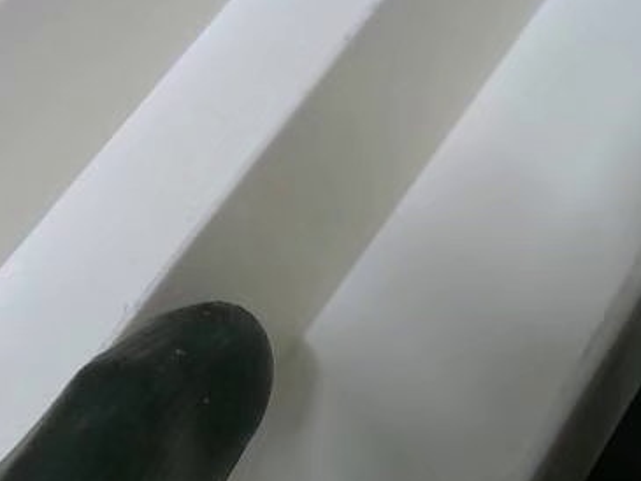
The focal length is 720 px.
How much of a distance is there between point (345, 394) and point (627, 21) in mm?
86

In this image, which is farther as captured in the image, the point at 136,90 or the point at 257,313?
the point at 136,90

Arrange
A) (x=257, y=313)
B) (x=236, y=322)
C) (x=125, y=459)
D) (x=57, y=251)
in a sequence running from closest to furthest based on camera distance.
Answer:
(x=125, y=459) < (x=236, y=322) < (x=257, y=313) < (x=57, y=251)

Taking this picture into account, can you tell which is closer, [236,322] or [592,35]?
[236,322]

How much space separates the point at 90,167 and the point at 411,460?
0.096 m

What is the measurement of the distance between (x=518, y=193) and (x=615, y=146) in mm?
18

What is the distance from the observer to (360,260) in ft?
0.410

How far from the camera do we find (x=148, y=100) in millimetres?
161

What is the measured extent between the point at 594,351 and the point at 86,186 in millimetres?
114

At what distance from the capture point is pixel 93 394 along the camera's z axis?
0.224 ft

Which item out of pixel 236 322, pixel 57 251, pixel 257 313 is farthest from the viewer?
pixel 57 251

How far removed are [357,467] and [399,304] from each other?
2.8 centimetres

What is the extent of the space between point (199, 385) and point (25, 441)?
0.020 metres

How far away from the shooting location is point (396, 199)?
0.412 ft

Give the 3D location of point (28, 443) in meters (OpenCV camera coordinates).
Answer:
(-0.024, 0.017, 0.063)

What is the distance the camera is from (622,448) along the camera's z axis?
0.290 ft

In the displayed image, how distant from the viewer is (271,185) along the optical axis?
11.8cm

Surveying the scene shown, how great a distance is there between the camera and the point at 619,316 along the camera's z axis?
0.255 feet

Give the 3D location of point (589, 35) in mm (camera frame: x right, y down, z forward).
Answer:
(51, -39, 133)

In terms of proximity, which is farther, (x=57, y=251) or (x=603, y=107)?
(x=57, y=251)

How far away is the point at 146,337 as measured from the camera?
0.261 ft

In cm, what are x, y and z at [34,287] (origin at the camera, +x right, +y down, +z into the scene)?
(-5.8, 1.0, 15.4)

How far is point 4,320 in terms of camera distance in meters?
0.153
